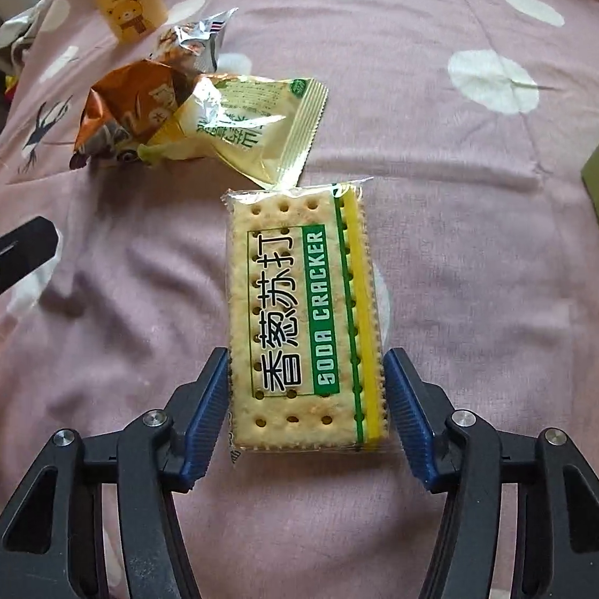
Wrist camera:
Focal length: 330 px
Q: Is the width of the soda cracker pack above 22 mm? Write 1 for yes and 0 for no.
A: 1
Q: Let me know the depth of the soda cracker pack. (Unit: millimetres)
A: 113 mm
